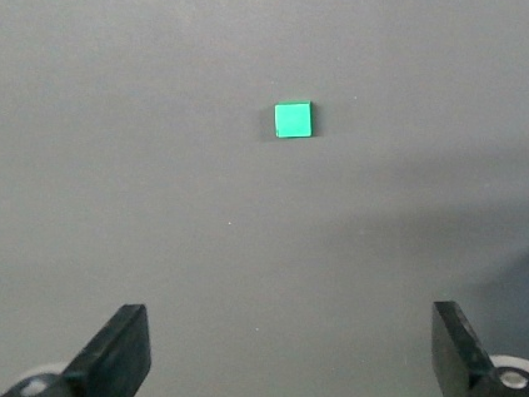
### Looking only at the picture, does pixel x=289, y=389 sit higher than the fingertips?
No.

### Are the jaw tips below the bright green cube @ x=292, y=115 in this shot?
Yes.

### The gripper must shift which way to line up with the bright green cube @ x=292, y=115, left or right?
Left.

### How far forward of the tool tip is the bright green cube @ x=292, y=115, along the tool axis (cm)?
38.5 cm.

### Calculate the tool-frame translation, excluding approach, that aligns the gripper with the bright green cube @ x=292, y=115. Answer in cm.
Left by 2.5 cm, up by 6.9 cm.

